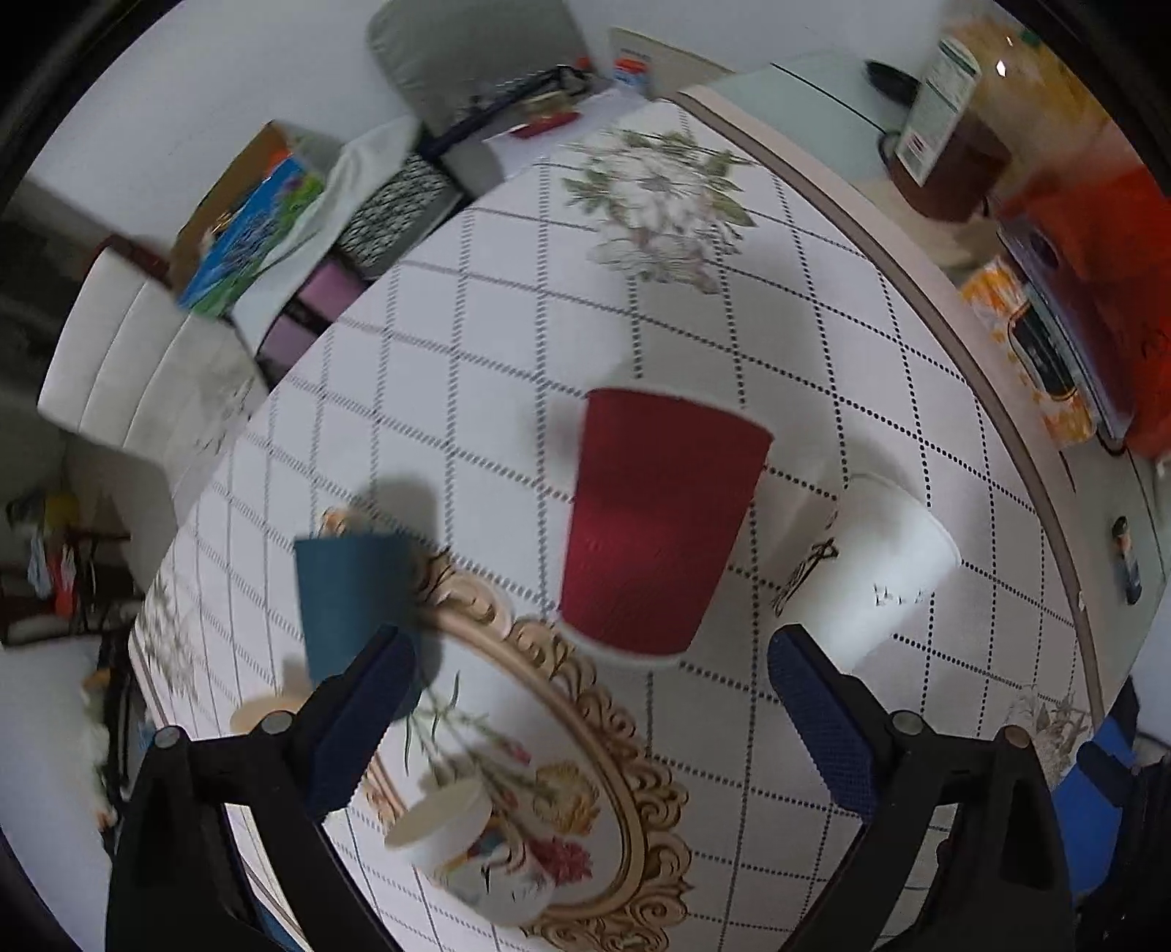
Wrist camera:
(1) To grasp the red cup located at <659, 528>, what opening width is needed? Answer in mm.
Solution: 70 mm.
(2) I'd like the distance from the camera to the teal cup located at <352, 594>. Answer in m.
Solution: 0.198 m.
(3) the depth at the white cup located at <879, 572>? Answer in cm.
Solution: 15.8 cm.
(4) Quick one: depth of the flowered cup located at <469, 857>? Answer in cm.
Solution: 17.6 cm.
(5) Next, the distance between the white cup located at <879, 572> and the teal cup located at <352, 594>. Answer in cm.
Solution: 24.3 cm.
